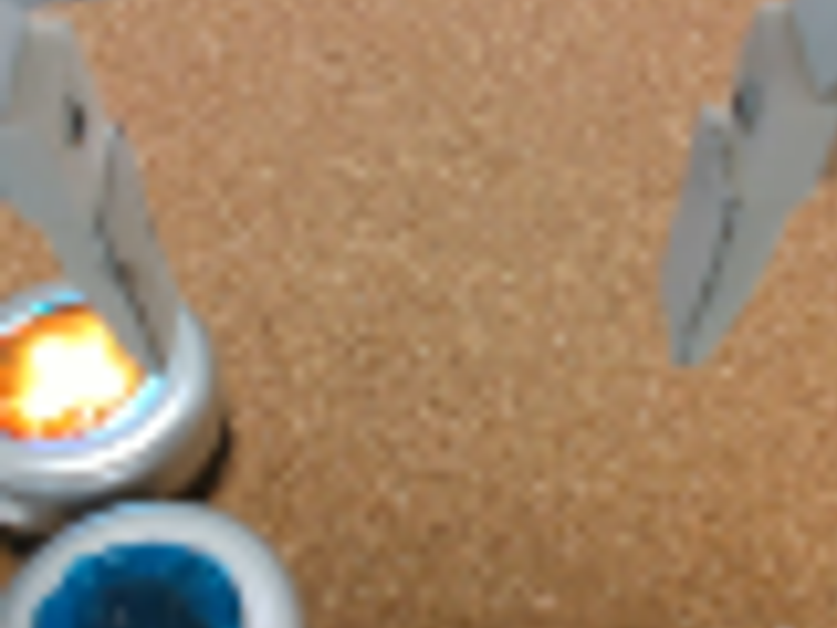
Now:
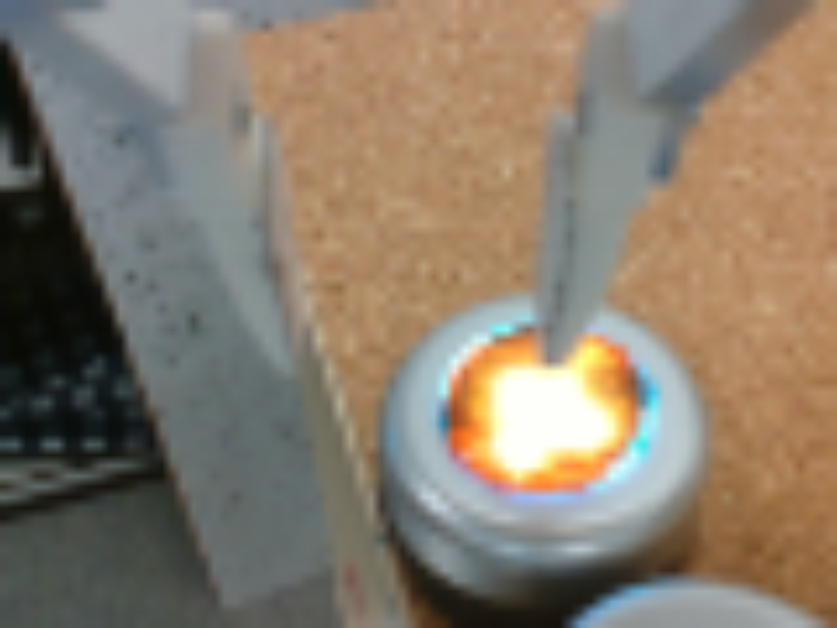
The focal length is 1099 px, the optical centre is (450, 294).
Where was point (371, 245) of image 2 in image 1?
[2, 224]
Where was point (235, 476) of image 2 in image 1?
hidden
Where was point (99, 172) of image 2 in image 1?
out of view
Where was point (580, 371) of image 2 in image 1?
[103, 339]
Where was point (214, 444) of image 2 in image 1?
hidden
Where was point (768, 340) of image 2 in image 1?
[330, 305]
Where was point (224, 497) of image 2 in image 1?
hidden
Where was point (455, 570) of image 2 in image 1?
out of view
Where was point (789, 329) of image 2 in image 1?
[350, 296]
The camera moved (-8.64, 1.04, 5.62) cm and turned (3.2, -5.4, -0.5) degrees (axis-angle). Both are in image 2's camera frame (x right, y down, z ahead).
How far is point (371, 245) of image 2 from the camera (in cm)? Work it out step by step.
Match in image 1: (2, 224)
Lens distortion: small
Without the rotation = (2, 224) rotated by (-3.2, 5.4, 0.5) degrees = (120, 283)
Disparity in x = 120 - 371 = -251 px
Pixels from centre = 120 - 450 = -330 px
Depth = (focal length * move right - pixels from centre * move ahead) / disparity = (1099 * (-8.64) - (-330) * 5.62) / (-251) = (-9495.36 - (-1854.6)) / (-251) = -7640.76 / (-251) = 30.4 cm
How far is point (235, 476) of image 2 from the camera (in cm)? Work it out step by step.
Match in image 1: hidden, so can't triangulate
Estimated depth ~ 131.9 cm
